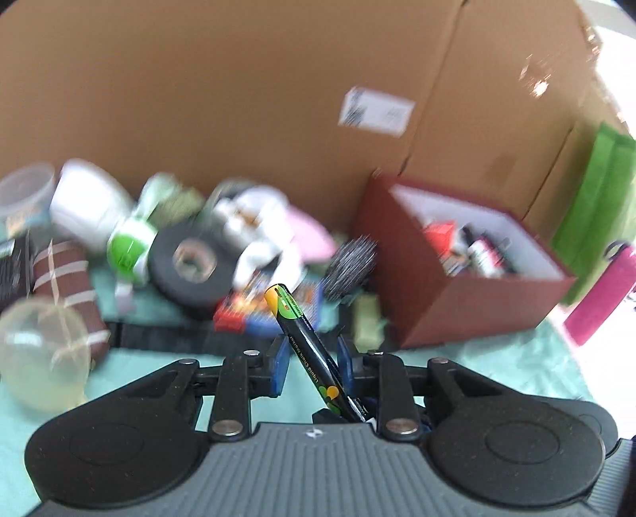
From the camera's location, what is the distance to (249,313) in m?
0.245

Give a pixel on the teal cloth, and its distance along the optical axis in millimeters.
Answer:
(496,365), 284 millimeters

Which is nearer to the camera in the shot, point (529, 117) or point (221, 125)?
point (221, 125)

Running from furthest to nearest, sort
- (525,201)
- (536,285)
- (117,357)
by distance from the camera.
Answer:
1. (525,201)
2. (536,285)
3. (117,357)

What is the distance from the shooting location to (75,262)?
0.666 feet

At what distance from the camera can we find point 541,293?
279 millimetres

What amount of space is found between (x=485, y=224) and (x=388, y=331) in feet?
0.949

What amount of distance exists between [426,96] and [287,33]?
0.557ft

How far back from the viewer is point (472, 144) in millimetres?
333

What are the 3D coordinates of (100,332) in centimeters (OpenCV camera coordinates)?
(-16.2, 4.7, 17.8)

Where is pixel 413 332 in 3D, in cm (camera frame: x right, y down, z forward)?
(9.4, 5.7, 26.1)

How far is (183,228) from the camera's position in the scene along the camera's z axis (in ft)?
0.766

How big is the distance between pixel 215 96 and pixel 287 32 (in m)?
0.094

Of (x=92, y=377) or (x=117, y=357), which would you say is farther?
(x=117, y=357)

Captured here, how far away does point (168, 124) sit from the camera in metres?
0.248

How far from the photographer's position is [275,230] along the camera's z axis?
11.38 inches

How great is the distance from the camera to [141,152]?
26.0 centimetres

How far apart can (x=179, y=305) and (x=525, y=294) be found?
346 mm
